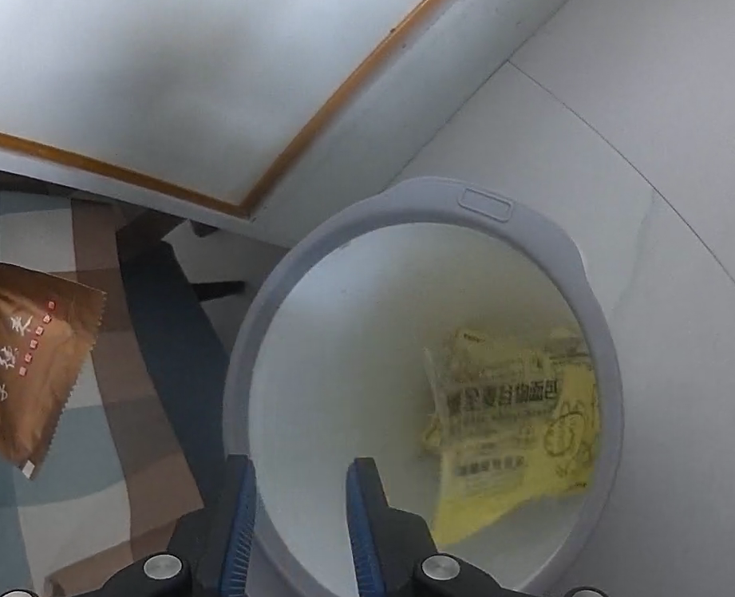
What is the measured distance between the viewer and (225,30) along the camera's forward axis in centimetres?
28.9

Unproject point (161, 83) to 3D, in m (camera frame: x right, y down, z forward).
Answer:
(-0.136, -0.153, 0.296)

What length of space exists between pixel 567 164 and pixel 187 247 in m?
0.512

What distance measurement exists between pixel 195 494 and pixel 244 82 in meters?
0.283

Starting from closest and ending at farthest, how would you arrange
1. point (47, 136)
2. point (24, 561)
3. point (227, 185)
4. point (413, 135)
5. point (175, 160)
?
point (24, 561), point (47, 136), point (175, 160), point (227, 185), point (413, 135)

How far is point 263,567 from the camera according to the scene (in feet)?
0.728

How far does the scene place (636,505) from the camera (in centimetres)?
31.2

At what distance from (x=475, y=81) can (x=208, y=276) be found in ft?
1.378

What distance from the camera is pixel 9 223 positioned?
1.026 feet

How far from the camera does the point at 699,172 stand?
32.0 cm

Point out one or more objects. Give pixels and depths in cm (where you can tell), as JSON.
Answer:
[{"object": "yellow-and-clear plastic bread wrapper", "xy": [515, 421]}, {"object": "brown crinkled foil snack packet", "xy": [21, 368], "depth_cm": 11.7}]

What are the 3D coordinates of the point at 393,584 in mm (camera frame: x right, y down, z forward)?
(6, 47, 72)

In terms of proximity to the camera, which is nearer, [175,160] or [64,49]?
[64,49]

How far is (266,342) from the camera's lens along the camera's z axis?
0.256m

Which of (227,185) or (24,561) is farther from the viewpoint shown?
(227,185)

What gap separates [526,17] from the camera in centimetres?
39.4

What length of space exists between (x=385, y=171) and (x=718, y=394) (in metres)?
0.360

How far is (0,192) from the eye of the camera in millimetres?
322
